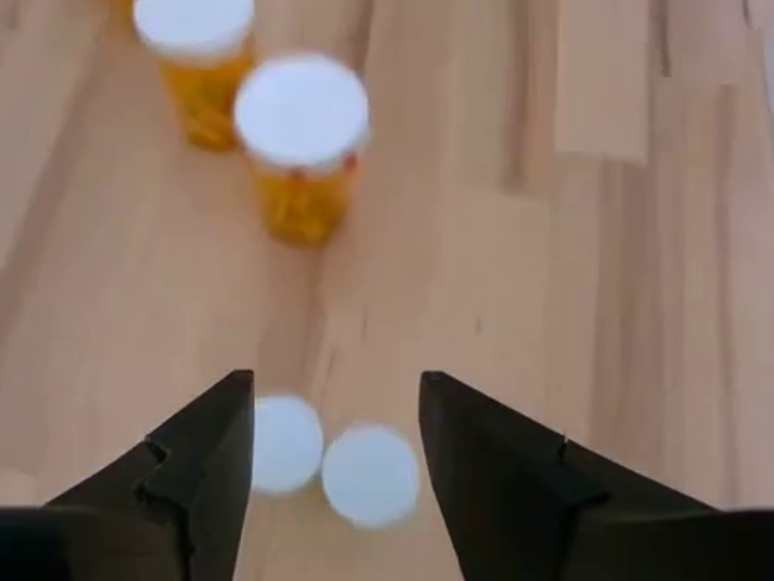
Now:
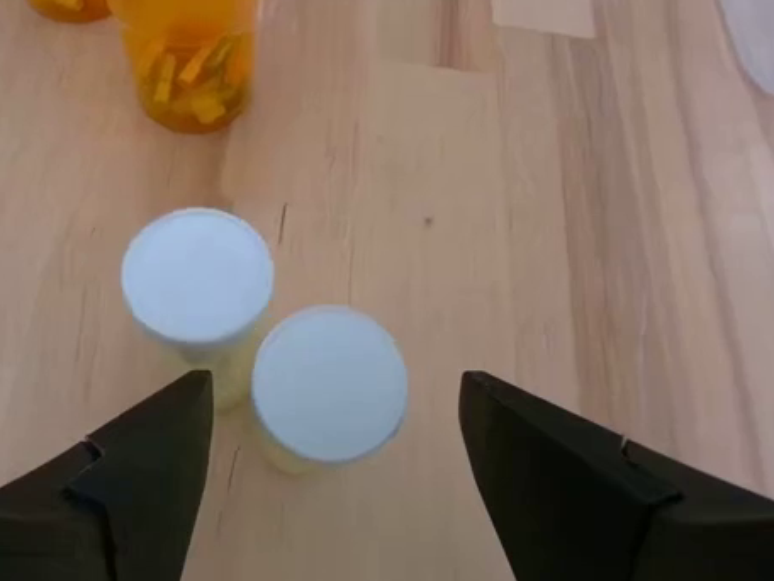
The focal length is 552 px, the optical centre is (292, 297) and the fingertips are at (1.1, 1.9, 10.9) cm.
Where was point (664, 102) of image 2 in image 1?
[703, 225]
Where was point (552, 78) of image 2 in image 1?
[602, 201]
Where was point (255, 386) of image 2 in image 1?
[323, 470]
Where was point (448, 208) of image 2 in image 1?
[496, 317]
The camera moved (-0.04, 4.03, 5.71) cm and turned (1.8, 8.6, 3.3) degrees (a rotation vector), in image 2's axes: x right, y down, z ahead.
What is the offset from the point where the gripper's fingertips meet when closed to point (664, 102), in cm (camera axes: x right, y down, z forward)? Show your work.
Match in image 1: (703, 225)
Lens distortion: small
Without the rotation = (703, 225) rotated by (-1.8, -8.6, -3.3) degrees = (581, 229)
Shift in y = 229 - 102 = 127 px
Pixels from centre = 229 - 297 = -68 px
Depth = (focal length * move down - pixels from centre * move ahead) / shift = (552 * 4.03 - (-68) * 5.71) / 127 = (2224.56 - (-388.28)) / 127 = 2612.84 / 127 = 20.6 cm
Right of the camera ≈ 14.1 cm
Down from the camera ≈ -7.4 cm
From the fingertips = (right, down, depth) - fingertips = (14.1, -7.4, 20.6) - (1.1, 1.9, 10.9) = (13.0, -9.3, 9.7) cm
Would closing now pinch that exact spot? no
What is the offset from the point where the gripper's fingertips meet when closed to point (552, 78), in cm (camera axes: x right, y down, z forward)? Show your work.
Match in image 1: (602, 201)
Lens distortion: small
Without the rotation = (602, 201) rotated by (-1.8, -8.6, -3.3) degrees = (495, 210)
Shift in y = 210 - 78 = 132 px
Pixels from centre = 210 - 297 = -87 px
Depth = (focal length * move down - pixels from centre * move ahead) / shift = (552 * 4.03 - (-87) * 5.71) / 132 = (2224.56 - (-496.77)) / 132 = 2721.33 / 132 = 20.6 cm
Right of the camera = (x - centre x) * depth / focal length = (552 - 292) * 20.6 / 552 = 9.7 cm
Down from the camera = (y - centre y) * depth / focal length = (78 - 297) * 20.6 / 552 = -8.2 cm
From the fingertips = (right, down, depth) - fingertips = (9.7, -8.2, 20.6) - (1.1, 1.9, 10.9) = (8.6, -10.1, 9.7) cm
Would closing now pinch that exact spot? no
